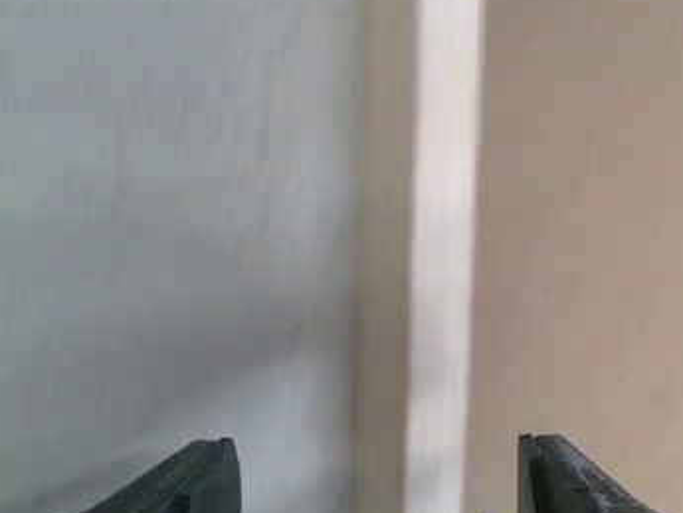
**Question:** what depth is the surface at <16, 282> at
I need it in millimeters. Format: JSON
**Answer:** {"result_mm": 149}

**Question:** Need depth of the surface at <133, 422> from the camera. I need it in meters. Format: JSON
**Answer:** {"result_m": 0.161}

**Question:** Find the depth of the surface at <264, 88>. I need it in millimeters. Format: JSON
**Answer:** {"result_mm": 165}

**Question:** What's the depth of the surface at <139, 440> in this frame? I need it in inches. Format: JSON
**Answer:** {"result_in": 6.3}

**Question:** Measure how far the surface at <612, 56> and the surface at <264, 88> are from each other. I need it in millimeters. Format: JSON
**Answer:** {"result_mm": 87}

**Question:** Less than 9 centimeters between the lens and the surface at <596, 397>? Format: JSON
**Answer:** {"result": false}

